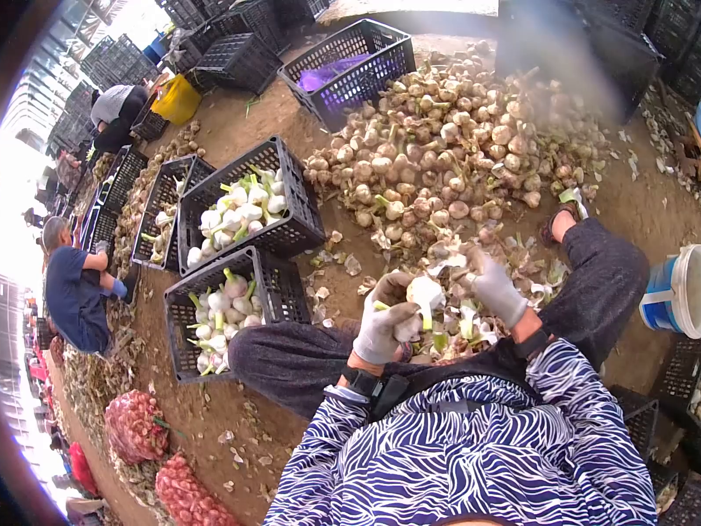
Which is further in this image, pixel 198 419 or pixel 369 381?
pixel 198 419

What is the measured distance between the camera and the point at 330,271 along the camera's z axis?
2.631 ft

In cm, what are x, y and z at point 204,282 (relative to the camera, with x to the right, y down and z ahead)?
(-43.9, 5.9, 71.3)

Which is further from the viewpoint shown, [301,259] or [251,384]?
[301,259]

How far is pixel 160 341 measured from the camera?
96.4cm

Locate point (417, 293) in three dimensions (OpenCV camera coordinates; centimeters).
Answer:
(8.8, 4.0, 34.6)

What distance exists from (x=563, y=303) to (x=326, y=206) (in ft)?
2.375

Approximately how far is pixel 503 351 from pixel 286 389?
13.76 inches

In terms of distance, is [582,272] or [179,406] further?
[179,406]

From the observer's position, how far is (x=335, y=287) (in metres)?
0.796

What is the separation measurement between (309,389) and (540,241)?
72.5 centimetres

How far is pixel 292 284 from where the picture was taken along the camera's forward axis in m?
0.778

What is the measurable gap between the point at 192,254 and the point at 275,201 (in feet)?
1.015

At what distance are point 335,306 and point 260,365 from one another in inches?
15.82

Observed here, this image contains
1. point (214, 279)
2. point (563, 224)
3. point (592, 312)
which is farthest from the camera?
point (214, 279)

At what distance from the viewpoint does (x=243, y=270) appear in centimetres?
72.6

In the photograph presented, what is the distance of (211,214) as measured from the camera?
2.363 feet

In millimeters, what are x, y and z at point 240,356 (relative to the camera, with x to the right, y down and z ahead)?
(-185, 152, 397)

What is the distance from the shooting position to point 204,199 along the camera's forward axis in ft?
2.732

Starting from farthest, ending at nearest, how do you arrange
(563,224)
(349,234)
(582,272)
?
(349,234)
(563,224)
(582,272)

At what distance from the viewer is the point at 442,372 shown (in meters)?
0.360

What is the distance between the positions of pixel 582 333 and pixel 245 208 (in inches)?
32.08

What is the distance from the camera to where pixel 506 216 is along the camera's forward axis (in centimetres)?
69.3
